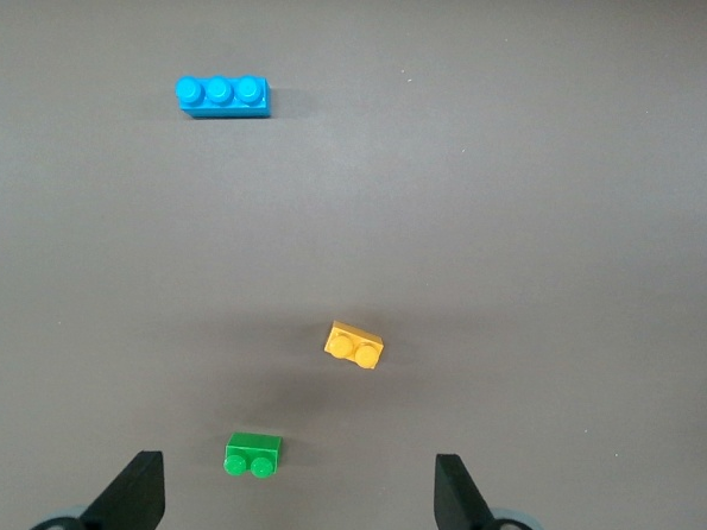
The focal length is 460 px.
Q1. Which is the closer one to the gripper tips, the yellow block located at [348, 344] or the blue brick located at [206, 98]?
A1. yellow block

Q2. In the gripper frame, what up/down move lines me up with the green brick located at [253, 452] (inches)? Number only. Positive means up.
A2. -6.4

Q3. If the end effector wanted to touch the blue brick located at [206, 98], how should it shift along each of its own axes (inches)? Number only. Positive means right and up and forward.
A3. -4.8, 9.3, 13.6

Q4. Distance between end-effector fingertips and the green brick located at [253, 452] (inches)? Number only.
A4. 16.3

